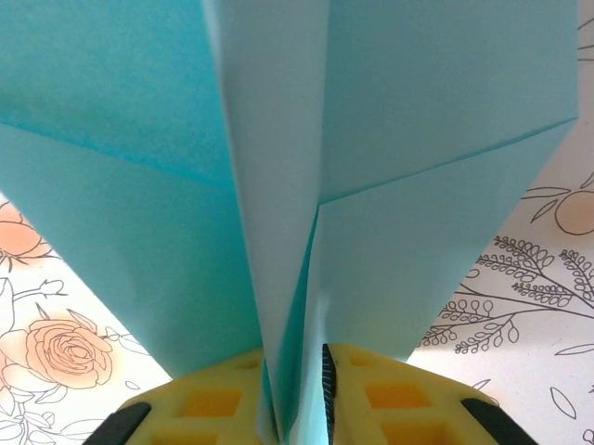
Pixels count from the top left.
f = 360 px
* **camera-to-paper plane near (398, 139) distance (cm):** 7.8
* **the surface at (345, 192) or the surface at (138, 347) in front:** surface at (345, 192)
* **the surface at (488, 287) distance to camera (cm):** 8.9
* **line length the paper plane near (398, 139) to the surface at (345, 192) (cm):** 1.6
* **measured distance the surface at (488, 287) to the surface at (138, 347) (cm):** 9.6
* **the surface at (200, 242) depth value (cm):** 8.8
